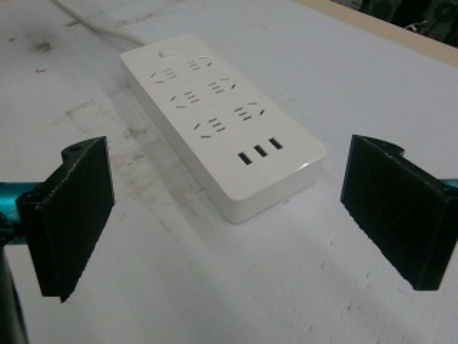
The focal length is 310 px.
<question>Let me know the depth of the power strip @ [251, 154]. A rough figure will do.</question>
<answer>around 22 cm</answer>
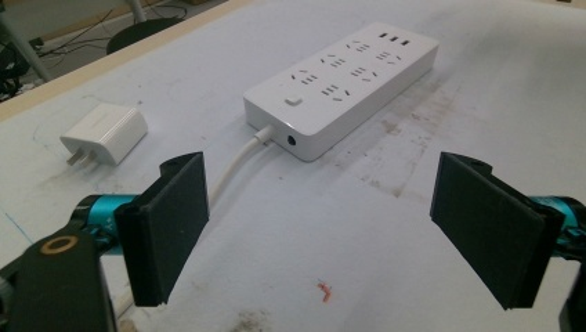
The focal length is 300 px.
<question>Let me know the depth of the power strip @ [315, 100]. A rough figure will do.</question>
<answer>around 26 cm</answer>
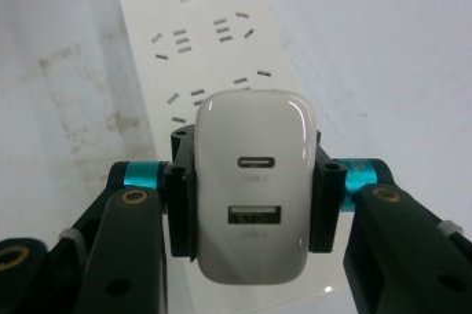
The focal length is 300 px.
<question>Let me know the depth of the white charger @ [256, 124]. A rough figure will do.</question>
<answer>around 9 cm</answer>
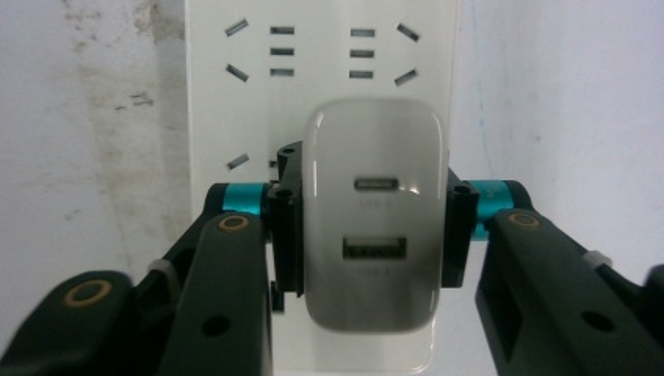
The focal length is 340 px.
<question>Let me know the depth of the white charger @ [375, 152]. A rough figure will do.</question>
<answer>around 8 cm</answer>
